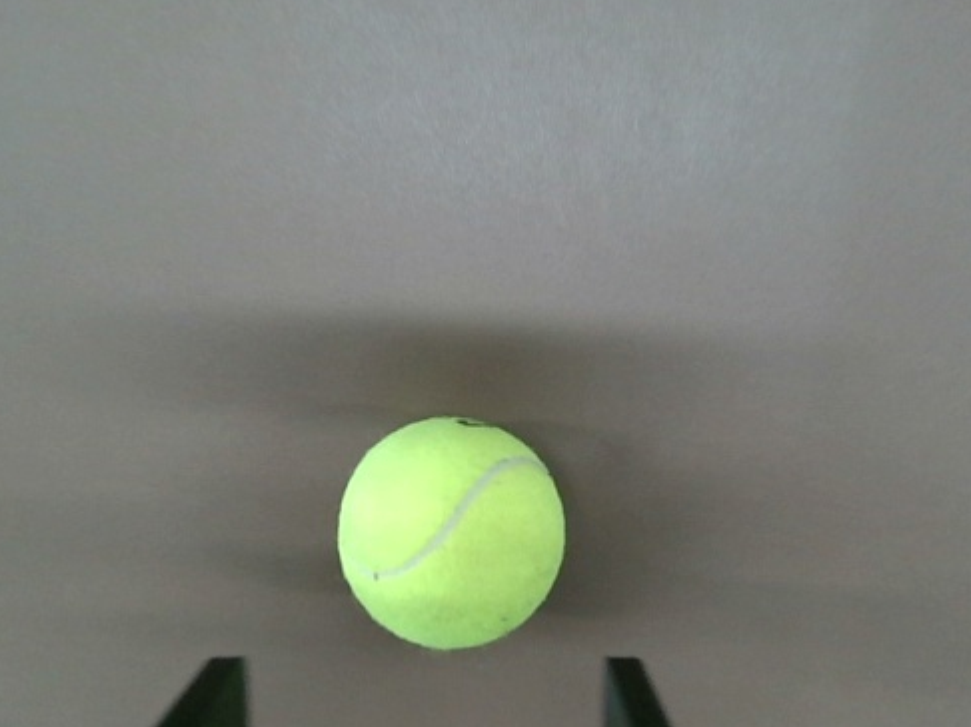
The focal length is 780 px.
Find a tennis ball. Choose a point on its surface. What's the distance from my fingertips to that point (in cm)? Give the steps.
Where the fingertips would meet: pixel (425, 684), depth ≈ 16.4 cm
Tennis ball: pixel (452, 522), depth ≈ 21.0 cm
Ahead = object depth - fingertip depth = 21.0 - 16.4 = 4.6 cm
Right of the fingertips ≈ 0.5 cm
Down from the fingertips ≈ -2.7 cm
Straight-line distance = √(ahead² + right² + down²) = √(4.6² + 0.5² + (-2.7)²) = 5.4 cm
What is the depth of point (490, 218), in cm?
24.0
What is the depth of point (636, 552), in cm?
26.2
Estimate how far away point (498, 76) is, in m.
0.232
